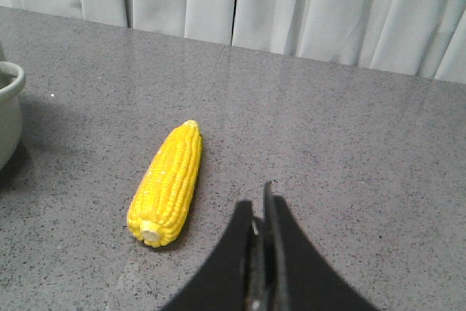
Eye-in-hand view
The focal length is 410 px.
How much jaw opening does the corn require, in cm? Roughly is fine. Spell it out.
five centimetres

